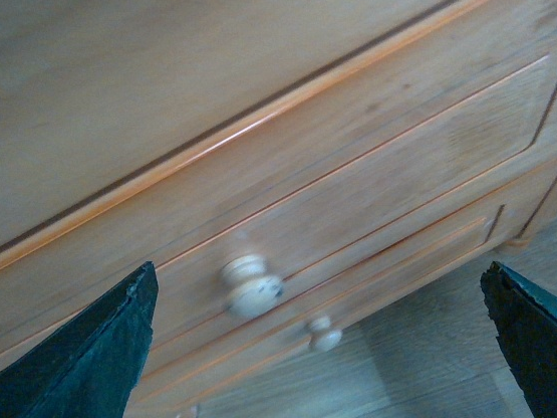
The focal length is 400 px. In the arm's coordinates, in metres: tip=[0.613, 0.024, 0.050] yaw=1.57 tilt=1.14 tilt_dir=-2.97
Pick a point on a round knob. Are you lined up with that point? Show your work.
Round knob: pixel (255, 292)
Where the gripper would land if it went straight down: (413, 400)
Gap right in the image ≈ -0.036 m
Gap up in the image ≈ 0.012 m
Image right, in the arm's axes = (cos(yaw), sin(yaw)) = (cos(1.57), sin(1.57)) = (0.001, 1.000)
Image up, in the arm's axes = (-sin(yaw), cos(yaw)) = (-1.000, 0.001)
Move = gap right · image right + gap up · image up = -0.036 · (0.001, 1.000) + 0.012 · (-1.000, 0.001) = (-0.012, -0.036) m
New position = tip + move = (0.613, 0.024) + (-0.012, -0.036) = (0.601, -0.012) m
Length of the move = √((-0.012)² + (-0.036)²) = 0.038 m
Lined up (within 0.02 m)? 0.038 ≥ 0.02, so no
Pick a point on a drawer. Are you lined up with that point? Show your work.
Drawer: pixel (382, 277)
Where the gripper would land if it went straight down: (413, 400)
Gap right in the image ≈ 0.003 m
Gap up in the image ≈ 0.055 m
Image right, in the arm's axes = (cos(yaw), sin(yaw)) = (cos(1.57), sin(1.57)) = (0.001, 1.000)
Image up, in the arm's axes = (-sin(yaw), cos(yaw)) = (-1.000, 0.001)
Move = gap right · image right + gap up · image up = 0.003 · (0.001, 1.000) + 0.055 · (-1.000, 0.001) = (-0.055, 0.003) m
New position = tip + move = (0.613, 0.024) + (-0.055, 0.003) = (0.558, 0.027) m
Length of the move = √((-0.055)² + 0.003²) = 0.055 m
Lined up (within 0.02 m)? 0.055 ≥ 0.02, so no
